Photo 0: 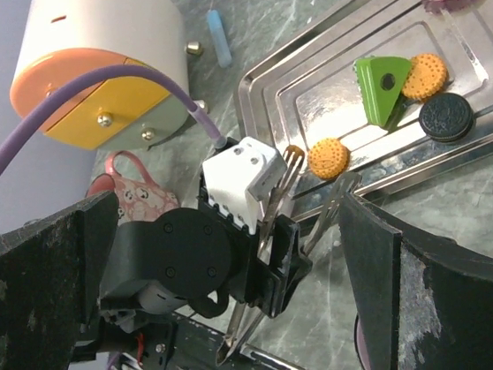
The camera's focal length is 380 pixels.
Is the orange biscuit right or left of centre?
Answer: Right.
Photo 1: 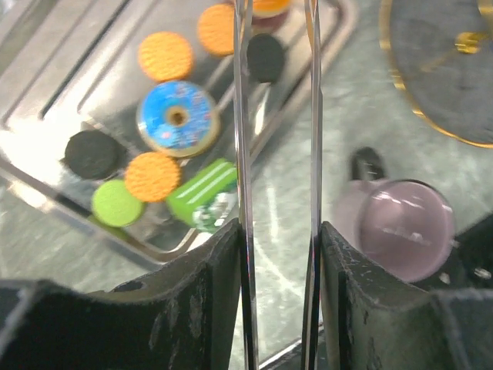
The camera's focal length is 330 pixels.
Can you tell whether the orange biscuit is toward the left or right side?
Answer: Left.
